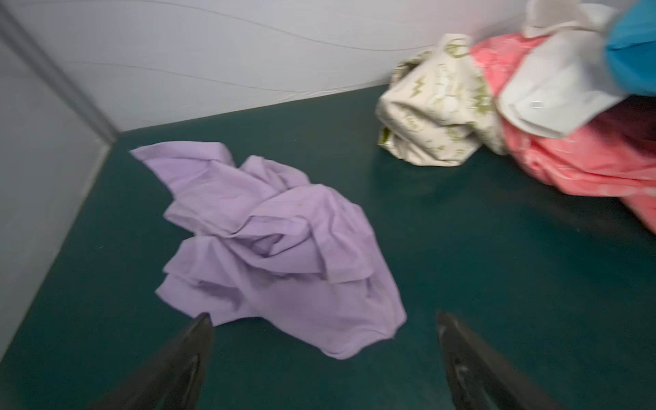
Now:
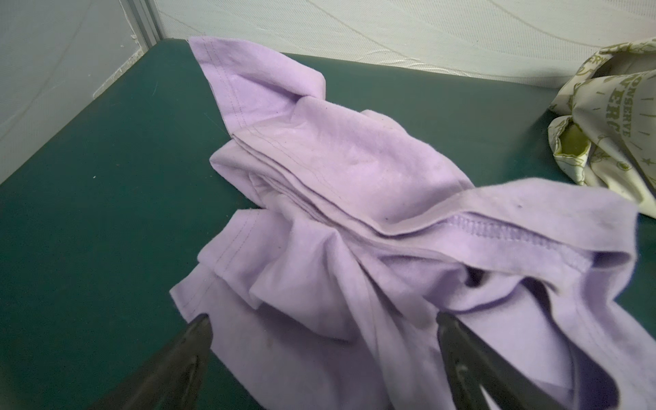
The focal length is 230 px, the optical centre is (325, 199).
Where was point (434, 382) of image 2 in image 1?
[266, 286]
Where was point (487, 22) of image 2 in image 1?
[338, 56]
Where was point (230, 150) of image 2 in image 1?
[172, 207]
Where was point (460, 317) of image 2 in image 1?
[272, 257]
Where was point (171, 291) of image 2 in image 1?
[156, 290]
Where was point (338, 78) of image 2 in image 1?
[248, 125]
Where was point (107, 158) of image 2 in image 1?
[105, 231]
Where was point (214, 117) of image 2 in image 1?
[165, 183]
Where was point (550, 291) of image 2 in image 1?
[315, 234]
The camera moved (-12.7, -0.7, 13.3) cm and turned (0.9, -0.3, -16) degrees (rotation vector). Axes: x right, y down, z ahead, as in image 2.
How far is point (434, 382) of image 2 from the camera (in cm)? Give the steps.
Match in image 1: (266, 286)
Lens distortion: small, but non-square pixels can throw off triangulation
Estimated depth ≈ 9.9 cm
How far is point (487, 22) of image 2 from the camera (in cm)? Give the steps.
Match in image 1: (338, 56)
Lens distortion: small, but non-square pixels can throw off triangulation
Estimated depth ≈ 31.7 cm
